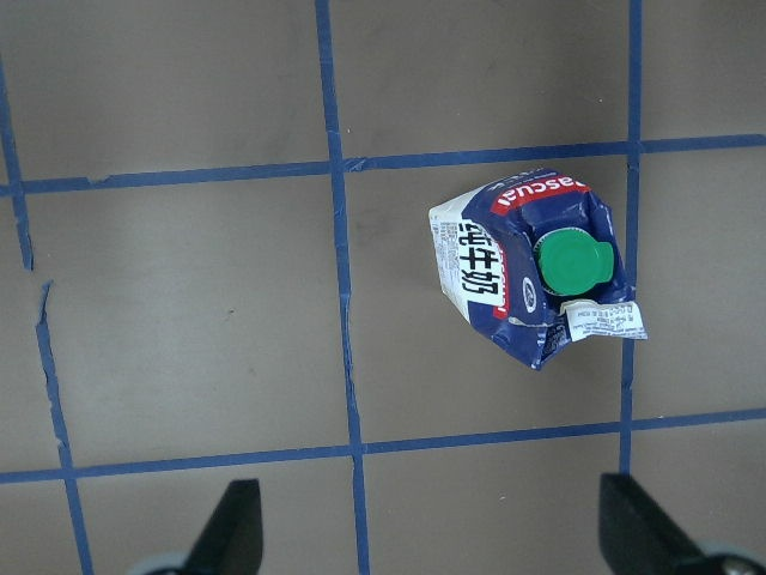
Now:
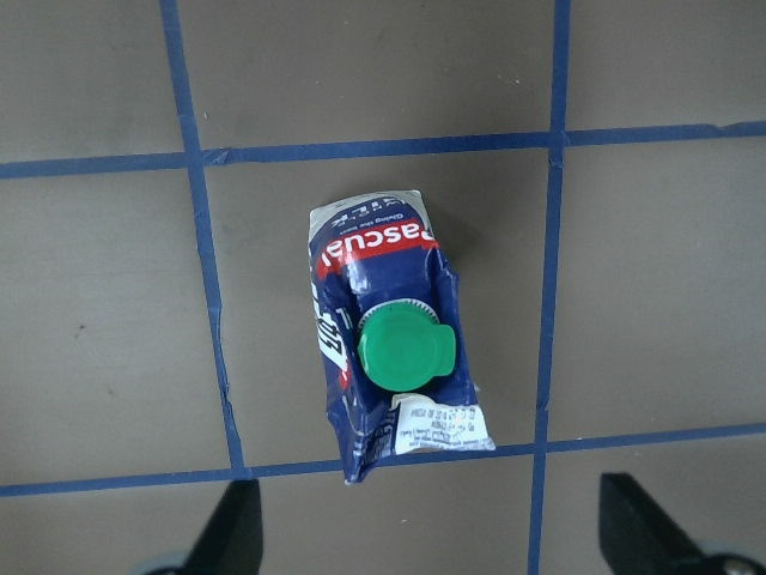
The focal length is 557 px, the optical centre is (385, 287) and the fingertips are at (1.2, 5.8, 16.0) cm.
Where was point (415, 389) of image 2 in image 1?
[583, 293]
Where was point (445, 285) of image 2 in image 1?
[600, 215]
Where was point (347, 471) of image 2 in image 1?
[531, 359]
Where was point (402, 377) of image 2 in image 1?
[574, 284]
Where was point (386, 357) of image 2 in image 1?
[561, 268]
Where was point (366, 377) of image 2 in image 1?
[546, 285]
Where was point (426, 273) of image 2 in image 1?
[583, 210]
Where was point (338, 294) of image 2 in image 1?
[519, 223]
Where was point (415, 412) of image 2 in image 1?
[581, 314]
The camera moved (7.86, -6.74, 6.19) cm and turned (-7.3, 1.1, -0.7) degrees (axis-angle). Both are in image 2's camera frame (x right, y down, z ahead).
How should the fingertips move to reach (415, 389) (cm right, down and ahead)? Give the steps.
In image 1: (583, 293)
Lens distortion: small
Corrected for the turn = (583, 293) rotated by (7.3, -1.1, 0.7) degrees = (573, 224)
Disparity in y = 224 - 389 = -165 px
Pixels from centre = 224 - 287 = -63 px
Depth = (focal length * move down - pixels from centre * move ahead) / disparity = (557 * (-6.74) - (-63) * 6.19) / (-165) = (-3754.18 - (-389.97)) / (-165) = -3364.21 / (-165) = 20.4 cm
Right of the camera = (x - centre x) * depth / focal length = (415 - 385) * 20.4 / 557 = 1.1 cm
Down from the camera = (y - centre y) * depth / focal length = (389 - 287) * 20.4 / 557 = 3.7 cm
From the fingertips = (right, down, depth) - fingertips = (1.1, 3.7, 20.4) - (1.2, 5.8, 16.0) = (-0.1, -2.1, 4.4) cm
Would closing now pinch that exact spot? no
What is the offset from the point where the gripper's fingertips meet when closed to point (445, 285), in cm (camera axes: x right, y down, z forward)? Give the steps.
In image 1: (600, 215)
Lens distortion: small
Corrected for the turn = (600, 215) rotated by (7.3, -1.1, 0.7) degrees = (594, 145)
Disparity in x = 594 - 445 = 149 px
Pixels from centre = 594 - 385 = 209 px
Depth = (focal length * move right - pixels from centre * move ahead) / disparity = (557 * 7.86 - 209 * 6.19) / 149 = (4378.02 - 1293.71) / 149 = 3084.31 / 149 = 20.7 cm
Right of the camera = (x - centre x) * depth / focal length = (445 - 385) * 20.7 / 557 = 2.2 cm
Down from the camera = (y - centre y) * depth / focal length = (285 - 287) * 20.7 / 557 = -0.1 cm
From the fingertips = (right, down, depth) - fingertips = (2.2, -0.1, 20.7) - (1.2, 5.8, 16.0) = (1.0, -5.9, 4.7) cm
Would closing now pinch that exact spot? no
